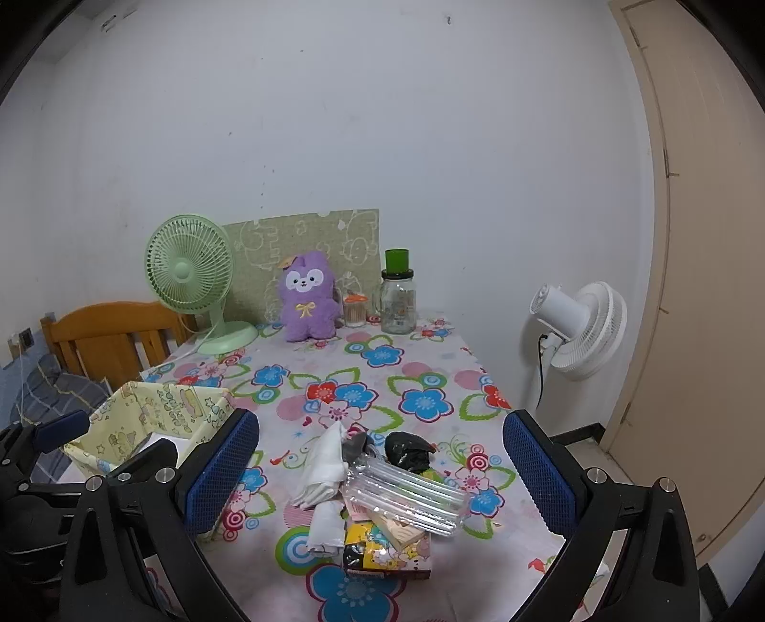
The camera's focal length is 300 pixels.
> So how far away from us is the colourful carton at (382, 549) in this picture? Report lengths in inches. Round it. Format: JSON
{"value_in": 8}
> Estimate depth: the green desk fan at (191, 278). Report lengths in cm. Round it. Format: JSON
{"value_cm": 50}
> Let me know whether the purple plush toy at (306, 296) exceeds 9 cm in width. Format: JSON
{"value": true}
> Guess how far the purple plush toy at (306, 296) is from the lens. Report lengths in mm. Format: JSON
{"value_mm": 649}
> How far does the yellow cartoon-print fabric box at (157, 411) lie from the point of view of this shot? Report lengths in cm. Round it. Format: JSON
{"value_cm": 31}
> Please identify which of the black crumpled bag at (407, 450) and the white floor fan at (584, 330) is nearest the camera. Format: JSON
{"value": "black crumpled bag"}
